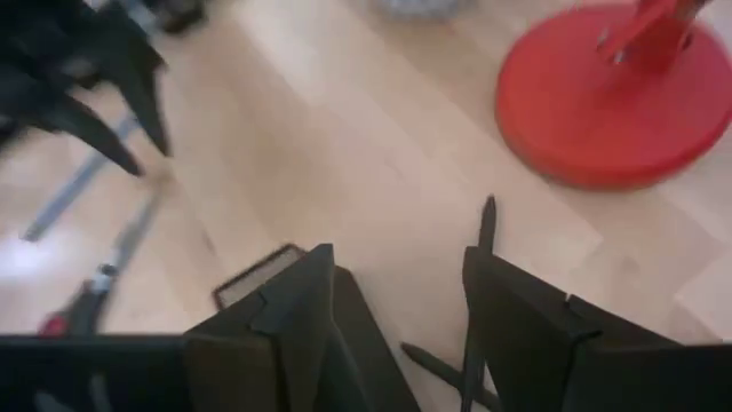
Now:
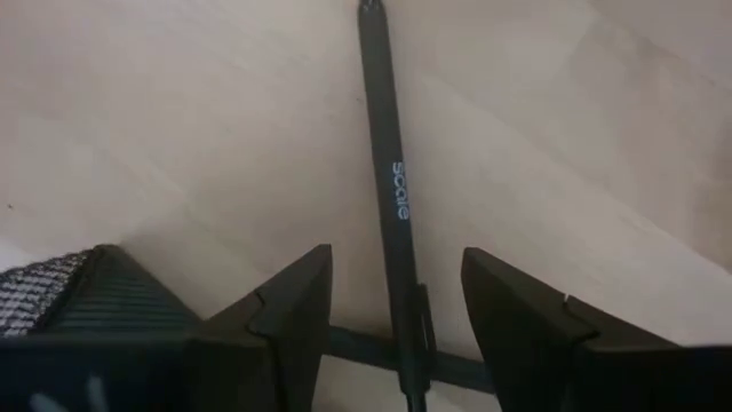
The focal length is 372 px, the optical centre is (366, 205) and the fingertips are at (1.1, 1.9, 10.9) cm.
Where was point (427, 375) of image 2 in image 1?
[475, 394]
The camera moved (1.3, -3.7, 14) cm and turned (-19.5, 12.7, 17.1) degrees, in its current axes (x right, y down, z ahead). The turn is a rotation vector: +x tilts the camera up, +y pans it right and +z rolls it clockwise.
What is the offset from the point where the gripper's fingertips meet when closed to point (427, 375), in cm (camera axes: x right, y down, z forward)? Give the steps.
Match in image 1: (475, 394)
Lens distortion: small
With the camera's turn undone = (475, 394) rotated by (19.5, -12.7, -17.1) degrees = (411, 227)
Parallax in y = 227 - 375 = -148 px
Pixels from centre = 227 - 205 = 22 px
Depth = (focal length * move down - pixels from centre * move ahead) / parallax = (372 * (-3.7) - 22 * 14) / (-148) = (-1376.4 - 308) / (-148) = -1684.4 / (-148) = 11.4 cm
Right of the camera = (x - centre x) * depth / focal length = (427 - 366) * 11.4 / 372 = 1.9 cm
Down from the camera = (y - centre y) * depth / focal length = (375 - 205) * 11.4 / 372 = 5.2 cm
From the fingertips = (right, down, depth) - fingertips = (1.9, 5.2, 11.4) - (1.1, 1.9, 10.9) = (0.8, 3.3, 0.5) cm
Is that point where the fingertips would close? no
